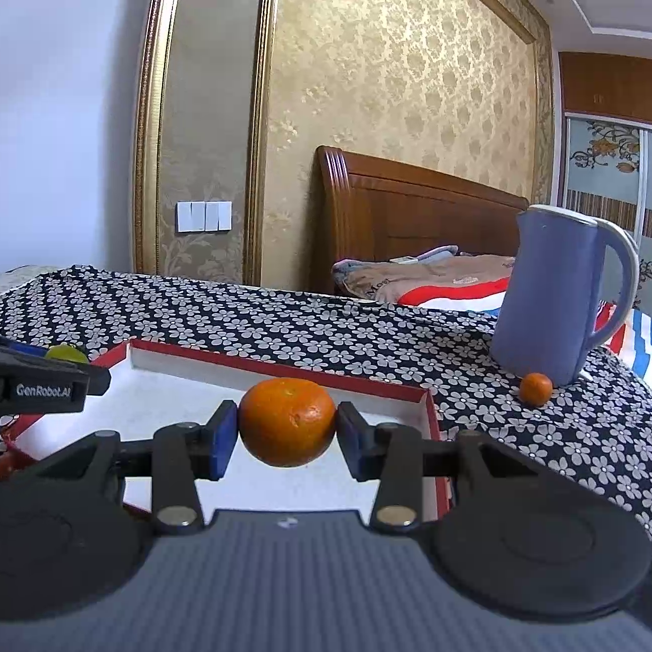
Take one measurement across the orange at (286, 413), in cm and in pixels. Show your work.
Actual size ≈ 3.3 cm
Endpoints: (283, 467), (289, 378)
Size in pixels = √((289 − 283)² + (467 − 378)²) = 89 px
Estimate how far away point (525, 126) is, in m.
1.963
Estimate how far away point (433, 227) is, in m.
1.544
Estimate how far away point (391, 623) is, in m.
0.034
